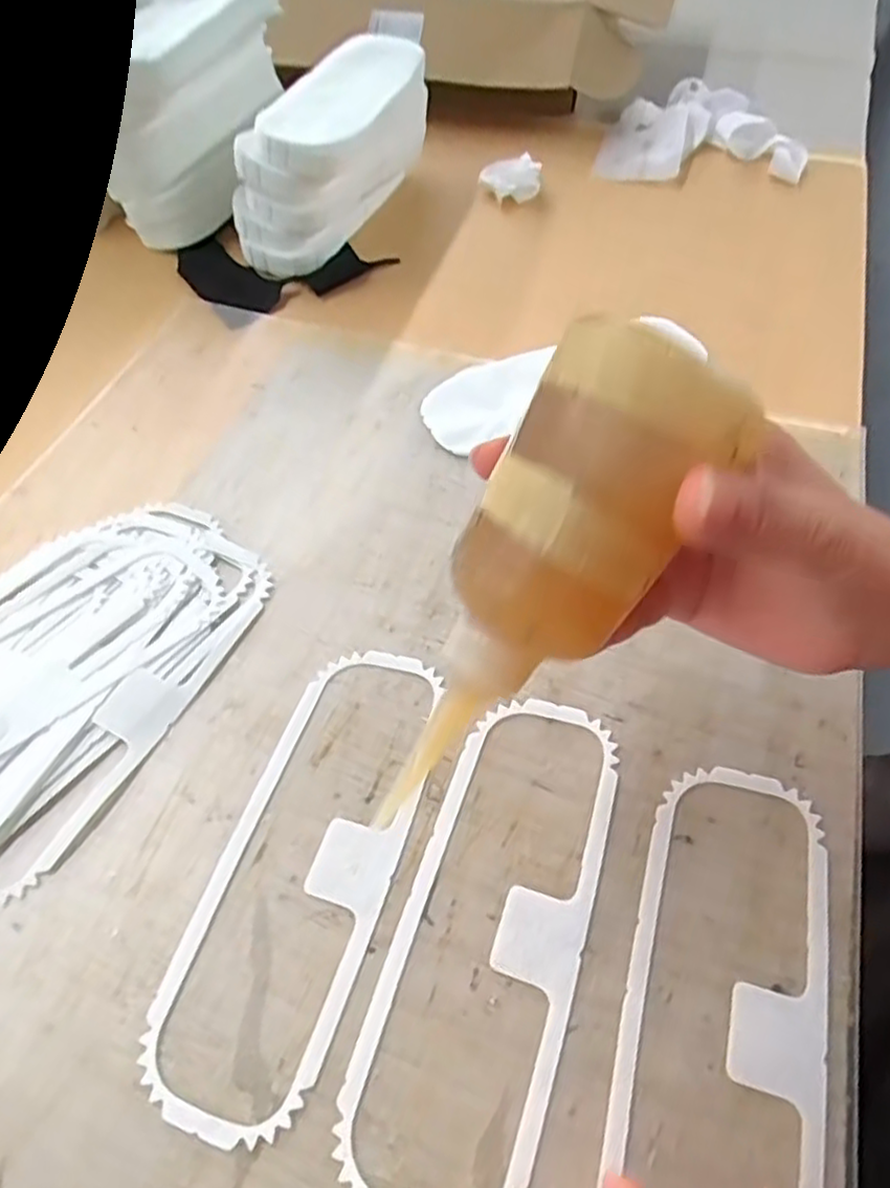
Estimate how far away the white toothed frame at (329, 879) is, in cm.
29.9
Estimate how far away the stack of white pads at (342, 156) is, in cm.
54.6
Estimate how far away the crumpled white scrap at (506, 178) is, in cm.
59.3
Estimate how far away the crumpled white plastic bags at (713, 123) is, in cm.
64.4
